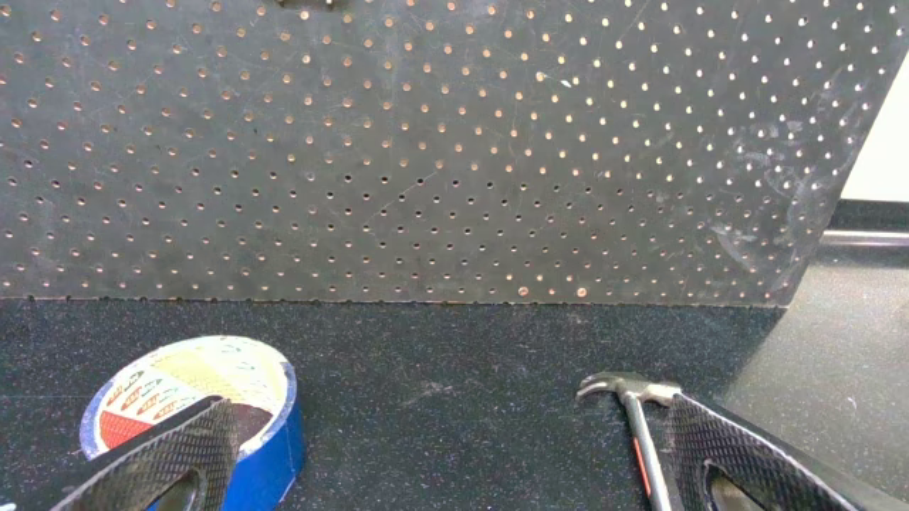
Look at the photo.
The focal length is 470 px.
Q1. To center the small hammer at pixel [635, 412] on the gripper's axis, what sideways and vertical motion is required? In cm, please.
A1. 11.1 right, then 14.6 down

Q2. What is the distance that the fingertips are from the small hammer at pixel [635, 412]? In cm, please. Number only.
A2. 22.9

